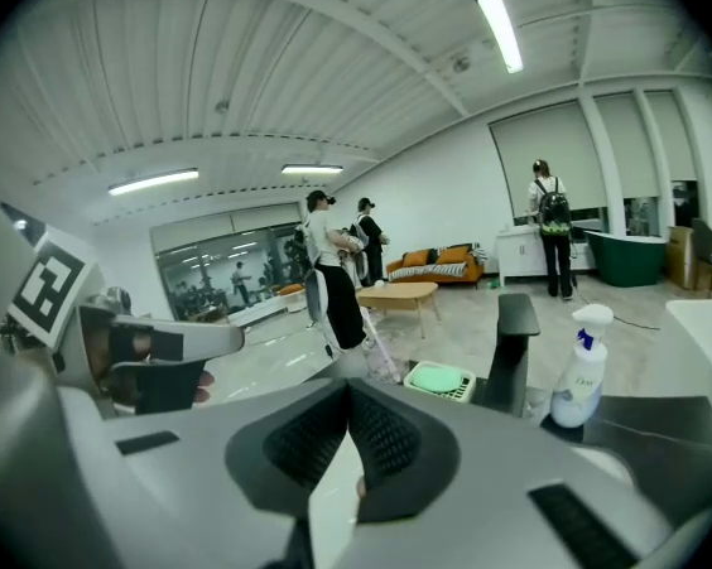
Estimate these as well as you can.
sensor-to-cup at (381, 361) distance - 0.38 meters
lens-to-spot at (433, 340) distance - 1.75 meters
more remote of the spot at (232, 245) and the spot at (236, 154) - The spot at (232, 245)
